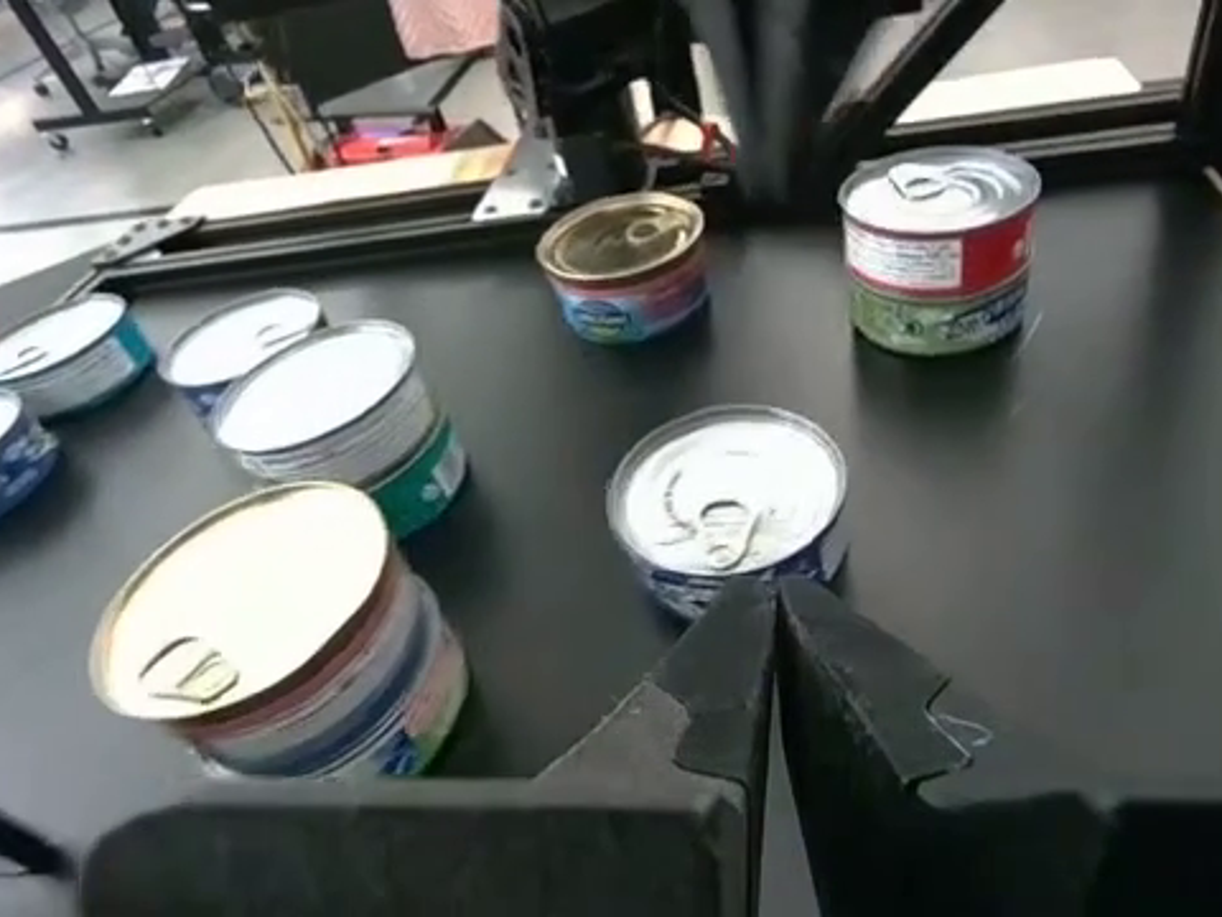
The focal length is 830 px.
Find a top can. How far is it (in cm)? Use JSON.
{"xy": [940, 189], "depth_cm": 36.4}
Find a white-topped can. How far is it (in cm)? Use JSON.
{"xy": [70, 355], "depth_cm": 46.0}
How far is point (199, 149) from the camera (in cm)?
333.7
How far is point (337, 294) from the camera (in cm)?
52.7
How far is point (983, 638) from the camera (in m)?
0.28
